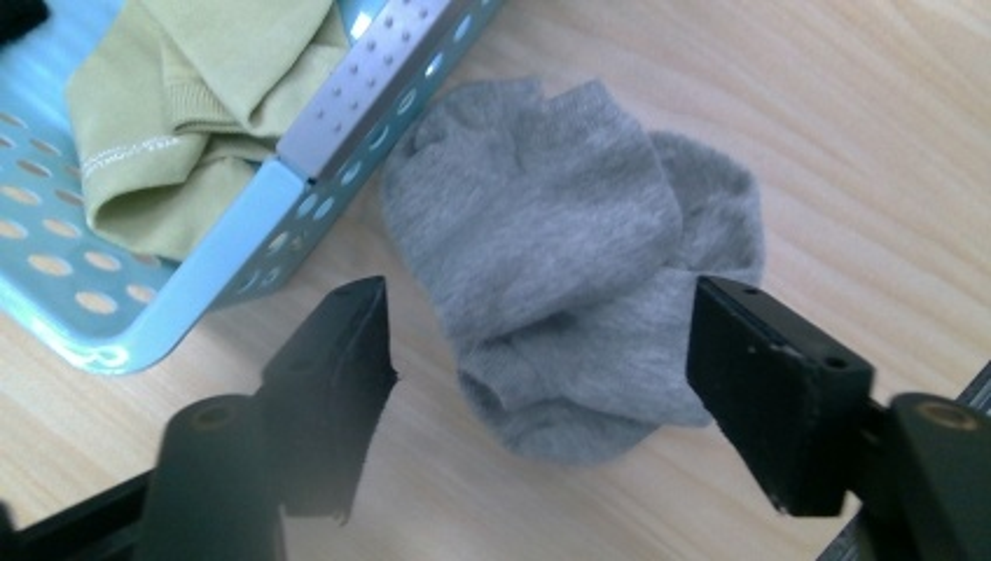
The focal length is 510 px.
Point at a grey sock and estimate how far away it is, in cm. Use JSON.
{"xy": [538, 199], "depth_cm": 16.3}
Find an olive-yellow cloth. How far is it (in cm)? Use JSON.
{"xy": [202, 75], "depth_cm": 17.3}
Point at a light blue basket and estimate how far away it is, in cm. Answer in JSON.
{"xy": [111, 305], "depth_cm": 12.9}
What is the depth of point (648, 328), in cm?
16.6
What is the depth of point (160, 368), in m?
0.200
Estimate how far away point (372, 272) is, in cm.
19.4
